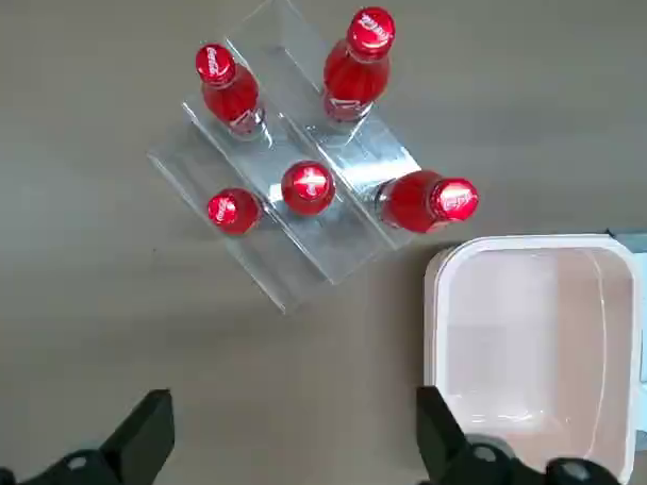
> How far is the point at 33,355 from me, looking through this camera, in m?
It's 0.588 meters away.
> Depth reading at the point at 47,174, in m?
0.571 meters, roughly.
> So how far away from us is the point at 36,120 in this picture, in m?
Estimated at 0.564 meters.
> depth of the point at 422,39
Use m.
I'd estimate 0.576 meters.
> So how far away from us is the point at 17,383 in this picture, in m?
Depth: 0.590 meters.
